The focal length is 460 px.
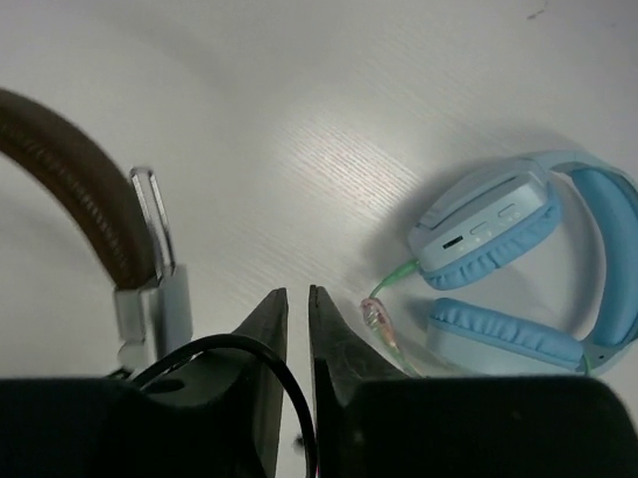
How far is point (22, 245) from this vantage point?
0.326 meters

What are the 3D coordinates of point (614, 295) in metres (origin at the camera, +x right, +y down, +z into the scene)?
(0.249, 0.048, 0.388)

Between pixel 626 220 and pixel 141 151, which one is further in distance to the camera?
pixel 626 220

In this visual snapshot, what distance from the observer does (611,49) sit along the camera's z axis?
420mm

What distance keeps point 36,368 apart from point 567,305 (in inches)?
17.40

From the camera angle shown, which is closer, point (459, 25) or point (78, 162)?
point (78, 162)

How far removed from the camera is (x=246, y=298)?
14.18 inches

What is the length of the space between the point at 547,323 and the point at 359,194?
0.693 ft

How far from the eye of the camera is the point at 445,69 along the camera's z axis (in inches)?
15.28

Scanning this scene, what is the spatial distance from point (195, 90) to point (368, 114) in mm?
138

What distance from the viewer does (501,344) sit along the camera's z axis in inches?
12.32

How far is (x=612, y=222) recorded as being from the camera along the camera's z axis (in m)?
0.380

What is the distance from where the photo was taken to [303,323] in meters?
0.370

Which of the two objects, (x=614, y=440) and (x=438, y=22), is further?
(x=438, y=22)

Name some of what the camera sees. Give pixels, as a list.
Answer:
- thin black cable [277,363]

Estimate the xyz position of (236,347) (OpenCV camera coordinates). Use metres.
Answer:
(-0.017, 0.023, 0.098)

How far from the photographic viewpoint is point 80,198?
12.9cm

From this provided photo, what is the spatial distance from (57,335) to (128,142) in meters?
0.151
